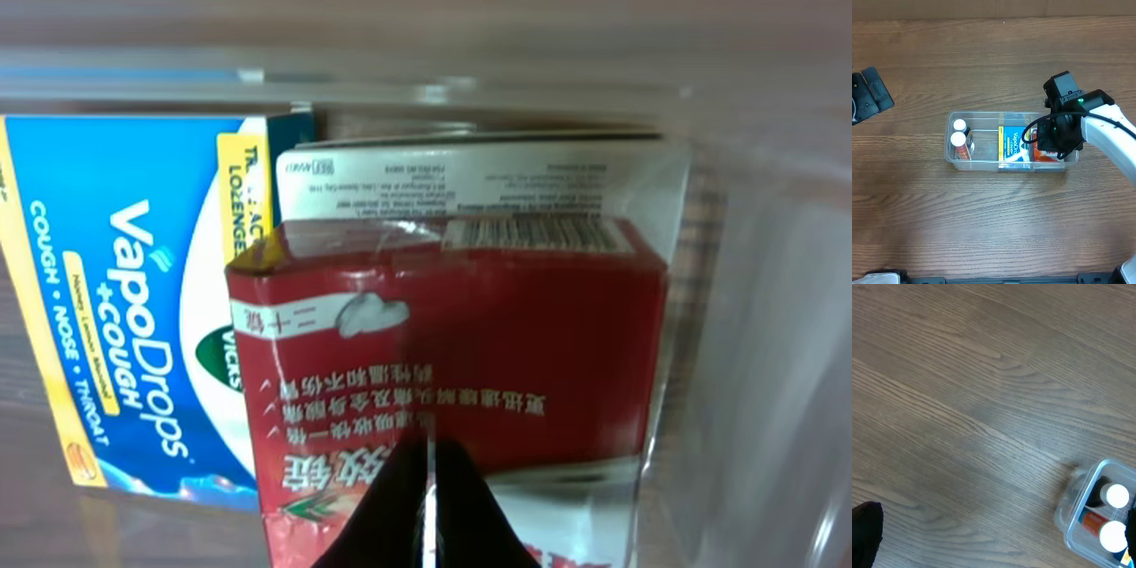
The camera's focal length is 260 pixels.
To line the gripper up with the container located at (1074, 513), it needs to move 9.0 cm right.
